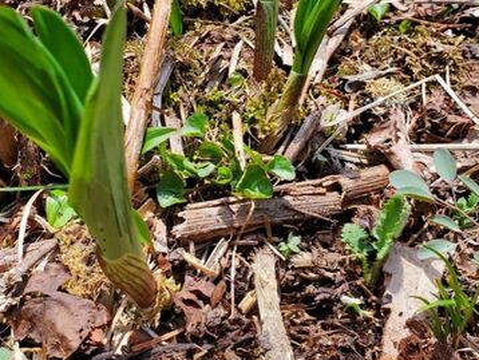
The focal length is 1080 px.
nearer to lens (the broad green leaf at 110,173 / the decaying wood piece at 280,206): The broad green leaf
3D distance between the dry fallen leaf at 404,297 and the point at 400,91: 149 millimetres
the dead brown leaf at 55,323 depth (from camera): 570 millimetres
farther from camera (the young green sprout at 64,119 vs the dry fallen leaf at 404,297): The dry fallen leaf
